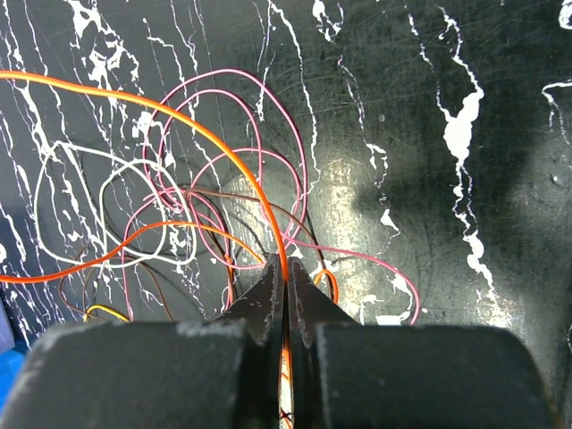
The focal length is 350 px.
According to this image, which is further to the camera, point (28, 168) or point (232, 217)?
point (28, 168)

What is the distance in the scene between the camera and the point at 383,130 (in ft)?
0.535

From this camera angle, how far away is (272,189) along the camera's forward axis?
0.659 feet

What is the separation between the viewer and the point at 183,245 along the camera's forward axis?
0.819 ft

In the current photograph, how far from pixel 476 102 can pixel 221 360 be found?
0.495 feet

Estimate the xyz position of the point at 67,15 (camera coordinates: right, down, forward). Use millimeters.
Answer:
(-153, -139, 238)

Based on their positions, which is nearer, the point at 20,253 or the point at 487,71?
the point at 487,71

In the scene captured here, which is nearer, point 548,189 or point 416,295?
point 548,189

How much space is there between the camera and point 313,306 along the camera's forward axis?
0.091m

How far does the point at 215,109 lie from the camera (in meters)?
0.203

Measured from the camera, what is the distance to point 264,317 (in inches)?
3.24

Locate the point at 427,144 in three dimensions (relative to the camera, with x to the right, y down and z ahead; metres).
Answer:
(0.062, -0.033, 0.156)

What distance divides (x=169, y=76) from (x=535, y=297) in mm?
227

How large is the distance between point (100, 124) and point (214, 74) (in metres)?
0.112

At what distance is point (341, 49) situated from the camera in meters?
0.161

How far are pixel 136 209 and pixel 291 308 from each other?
21.0cm

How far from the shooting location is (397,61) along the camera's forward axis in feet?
0.498
